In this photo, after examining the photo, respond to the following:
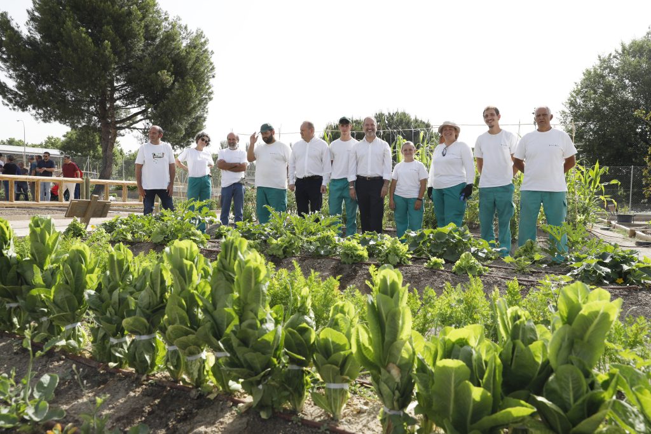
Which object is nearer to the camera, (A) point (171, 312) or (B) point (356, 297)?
(A) point (171, 312)

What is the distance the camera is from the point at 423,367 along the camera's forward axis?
1.42m

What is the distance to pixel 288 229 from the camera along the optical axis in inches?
218

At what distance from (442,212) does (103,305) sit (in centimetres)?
510

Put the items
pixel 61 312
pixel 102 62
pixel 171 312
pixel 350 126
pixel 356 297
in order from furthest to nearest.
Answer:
1. pixel 102 62
2. pixel 350 126
3. pixel 356 297
4. pixel 61 312
5. pixel 171 312

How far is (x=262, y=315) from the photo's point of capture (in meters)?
1.71

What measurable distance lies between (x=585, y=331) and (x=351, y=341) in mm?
689

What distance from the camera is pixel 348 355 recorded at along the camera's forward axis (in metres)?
1.65

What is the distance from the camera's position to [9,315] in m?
2.75

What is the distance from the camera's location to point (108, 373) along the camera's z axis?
7.45ft

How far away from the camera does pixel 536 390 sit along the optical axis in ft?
4.40

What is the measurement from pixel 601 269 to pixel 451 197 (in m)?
2.63

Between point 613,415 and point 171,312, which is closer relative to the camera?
point 613,415

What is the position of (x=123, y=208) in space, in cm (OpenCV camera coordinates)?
(-701, -29, 1758)

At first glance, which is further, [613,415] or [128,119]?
[128,119]

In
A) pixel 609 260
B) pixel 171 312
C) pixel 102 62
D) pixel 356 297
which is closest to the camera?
pixel 171 312

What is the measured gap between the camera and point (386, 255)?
4.66 metres

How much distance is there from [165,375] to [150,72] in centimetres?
2503

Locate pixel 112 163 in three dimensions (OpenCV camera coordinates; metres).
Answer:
(-10.88, -2.73, 25.91)

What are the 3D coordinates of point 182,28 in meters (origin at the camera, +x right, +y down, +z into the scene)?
(-7.58, -9.99, 26.88)

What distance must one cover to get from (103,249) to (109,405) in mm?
2499

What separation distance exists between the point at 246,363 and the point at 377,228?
17.7 feet

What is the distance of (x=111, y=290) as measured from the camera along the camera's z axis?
2.23 metres
